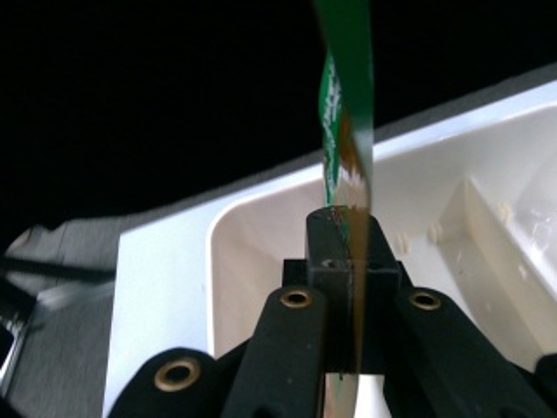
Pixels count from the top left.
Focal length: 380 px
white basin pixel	(489, 227)
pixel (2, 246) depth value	130.5 cm
